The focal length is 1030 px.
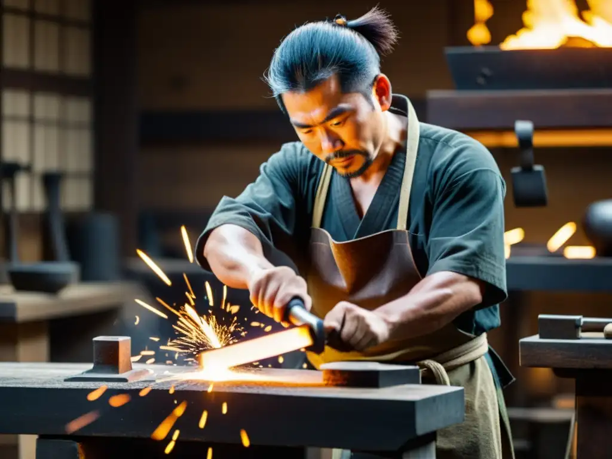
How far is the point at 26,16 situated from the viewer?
24.0ft

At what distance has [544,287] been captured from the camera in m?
5.06

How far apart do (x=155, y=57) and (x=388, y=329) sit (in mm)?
5737

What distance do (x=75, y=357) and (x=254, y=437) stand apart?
4262mm

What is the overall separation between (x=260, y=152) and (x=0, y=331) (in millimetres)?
2990

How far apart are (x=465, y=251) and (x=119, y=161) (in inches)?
210

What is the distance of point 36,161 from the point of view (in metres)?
7.41

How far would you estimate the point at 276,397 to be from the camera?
252 centimetres

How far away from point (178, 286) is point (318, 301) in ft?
12.9

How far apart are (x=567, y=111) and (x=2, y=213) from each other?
3.79 m

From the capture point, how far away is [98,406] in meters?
2.67

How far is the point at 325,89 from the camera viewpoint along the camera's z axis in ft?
9.97

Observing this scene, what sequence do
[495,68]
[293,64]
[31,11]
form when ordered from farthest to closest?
[31,11] → [495,68] → [293,64]

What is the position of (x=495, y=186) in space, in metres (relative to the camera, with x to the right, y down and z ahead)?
(0.57, -0.13, 3.10)

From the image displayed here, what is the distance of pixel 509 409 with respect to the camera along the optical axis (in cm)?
675

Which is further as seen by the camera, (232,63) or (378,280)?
(232,63)

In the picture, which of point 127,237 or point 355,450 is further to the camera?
point 127,237

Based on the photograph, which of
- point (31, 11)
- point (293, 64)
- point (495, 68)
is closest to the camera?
point (293, 64)

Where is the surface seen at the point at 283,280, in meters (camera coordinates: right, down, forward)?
(-0.06, 0.14, 2.79)

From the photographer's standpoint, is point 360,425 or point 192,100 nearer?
point 360,425

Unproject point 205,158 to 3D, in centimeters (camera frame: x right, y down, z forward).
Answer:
(-78, -55, 800)

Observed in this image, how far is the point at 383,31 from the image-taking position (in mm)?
3250

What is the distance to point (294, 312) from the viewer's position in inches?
107
